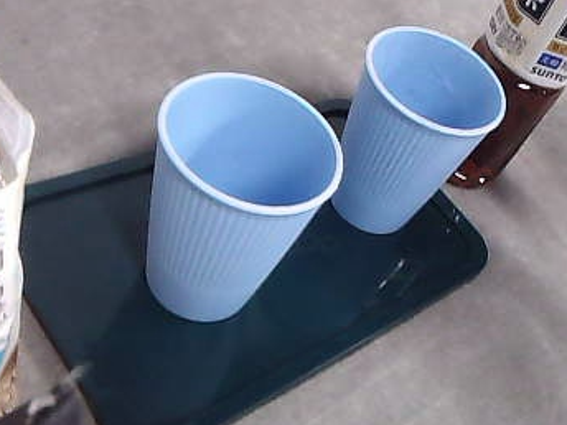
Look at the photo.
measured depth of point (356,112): 40.5 centimetres
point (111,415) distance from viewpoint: 34.5 centimetres
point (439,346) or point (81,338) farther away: Point (439,346)
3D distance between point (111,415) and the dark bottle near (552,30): 31.1 centimetres
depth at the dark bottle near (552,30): 41.7 centimetres
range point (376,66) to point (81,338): 20.7 centimetres
